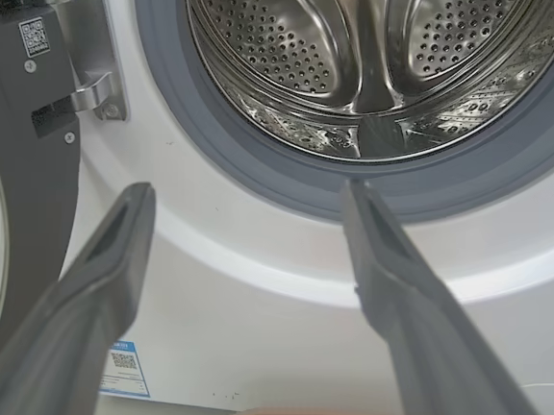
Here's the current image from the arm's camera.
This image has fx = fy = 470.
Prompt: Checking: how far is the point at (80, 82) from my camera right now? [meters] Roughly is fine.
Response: ~0.35 meters

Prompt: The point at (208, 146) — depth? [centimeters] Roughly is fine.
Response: ~38 centimeters

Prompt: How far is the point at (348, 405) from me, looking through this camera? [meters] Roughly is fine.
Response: ~0.54 meters

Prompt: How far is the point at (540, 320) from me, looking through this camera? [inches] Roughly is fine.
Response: ~17 inches

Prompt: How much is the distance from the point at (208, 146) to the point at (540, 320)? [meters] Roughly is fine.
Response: ~0.32 meters

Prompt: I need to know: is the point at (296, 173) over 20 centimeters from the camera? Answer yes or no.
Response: yes

